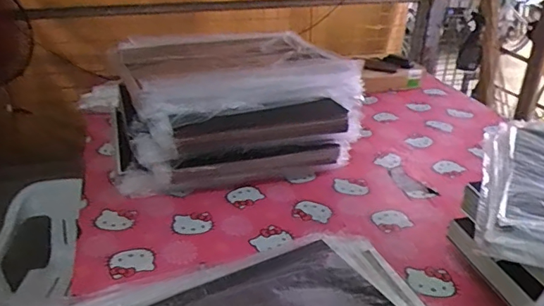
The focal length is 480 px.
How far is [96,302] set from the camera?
72.5 cm

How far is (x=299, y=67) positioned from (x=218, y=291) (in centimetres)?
58.3

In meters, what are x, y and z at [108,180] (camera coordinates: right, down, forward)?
(-0.357, 0.059, 1.062)

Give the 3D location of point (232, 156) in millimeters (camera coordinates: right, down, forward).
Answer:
(-82, 7, 1000)

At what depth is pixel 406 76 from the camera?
5.348 feet

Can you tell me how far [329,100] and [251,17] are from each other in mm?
788

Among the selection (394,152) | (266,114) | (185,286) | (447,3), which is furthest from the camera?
(447,3)

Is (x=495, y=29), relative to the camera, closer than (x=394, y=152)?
No

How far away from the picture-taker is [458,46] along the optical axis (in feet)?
7.288

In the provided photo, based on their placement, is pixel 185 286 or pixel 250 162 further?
pixel 250 162

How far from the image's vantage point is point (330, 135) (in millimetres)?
1070

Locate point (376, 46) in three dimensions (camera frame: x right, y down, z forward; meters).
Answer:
(0.468, -0.477, 2.168)

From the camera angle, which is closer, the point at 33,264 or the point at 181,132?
the point at 181,132

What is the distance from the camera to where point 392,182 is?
3.615 feet

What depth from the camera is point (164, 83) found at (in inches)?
39.68

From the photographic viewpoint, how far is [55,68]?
1742 millimetres

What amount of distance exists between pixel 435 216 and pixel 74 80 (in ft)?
4.455

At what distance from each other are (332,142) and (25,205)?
122.5 cm

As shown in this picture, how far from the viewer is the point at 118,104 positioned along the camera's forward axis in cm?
135.2

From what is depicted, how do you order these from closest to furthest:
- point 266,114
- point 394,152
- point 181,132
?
point 181,132, point 266,114, point 394,152

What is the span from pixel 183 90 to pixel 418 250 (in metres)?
0.549

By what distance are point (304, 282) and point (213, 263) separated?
0.164 metres

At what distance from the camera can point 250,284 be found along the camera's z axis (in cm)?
77.1
